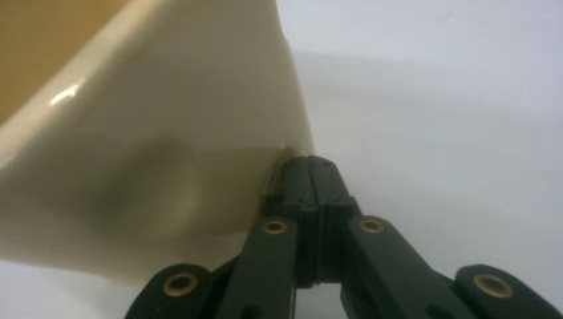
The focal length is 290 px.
Determine whether the spot at (490, 60) or the spot at (507, 206) is closer to the camera.
The spot at (507, 206)
Determine whether the spot at (355, 20) or the spot at (388, 237) is closer to the camera.
The spot at (388, 237)
Determine whether the spot at (442, 23) or the spot at (432, 184) is closer to the camera.
The spot at (432, 184)
Can you tell how far the spot at (421, 65) is from the camera?
Roughly 6.8 in
Any idea how far the spot at (490, 60) is from the spot at (421, 65)?
Roughly 1.4 in
